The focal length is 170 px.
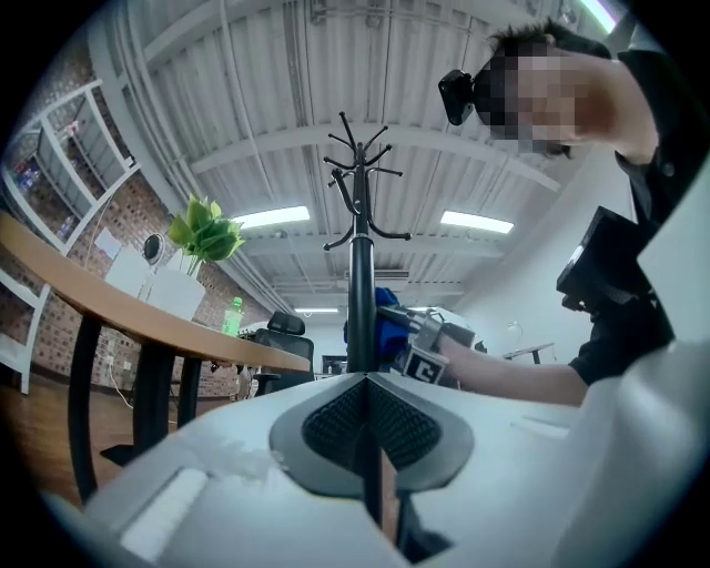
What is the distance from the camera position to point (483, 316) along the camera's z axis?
3.55 meters

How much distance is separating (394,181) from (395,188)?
109mm

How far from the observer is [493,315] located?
10.578 ft

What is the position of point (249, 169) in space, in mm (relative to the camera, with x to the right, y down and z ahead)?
(-1541, -1645, 1716)

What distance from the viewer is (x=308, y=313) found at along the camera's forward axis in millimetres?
4922

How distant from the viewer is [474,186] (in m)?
2.02

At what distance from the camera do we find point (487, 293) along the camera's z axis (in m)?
3.45

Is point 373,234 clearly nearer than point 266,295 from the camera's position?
Yes

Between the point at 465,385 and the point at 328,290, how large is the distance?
423.0 centimetres

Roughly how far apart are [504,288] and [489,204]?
1.80 meters

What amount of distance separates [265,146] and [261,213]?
0.77 meters

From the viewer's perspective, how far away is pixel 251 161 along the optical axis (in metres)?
1.63

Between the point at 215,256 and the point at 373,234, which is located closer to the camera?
the point at 215,256

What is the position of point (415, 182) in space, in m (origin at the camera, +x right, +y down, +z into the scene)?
(0.742, -1.520, 2.061)

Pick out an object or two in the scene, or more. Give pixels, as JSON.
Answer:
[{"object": "pole", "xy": [362, 276]}, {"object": "seam shut", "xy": [364, 377]}]

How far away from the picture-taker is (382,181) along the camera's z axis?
206.4cm

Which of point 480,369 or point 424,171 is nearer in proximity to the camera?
point 480,369

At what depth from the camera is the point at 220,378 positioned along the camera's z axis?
2.42 meters
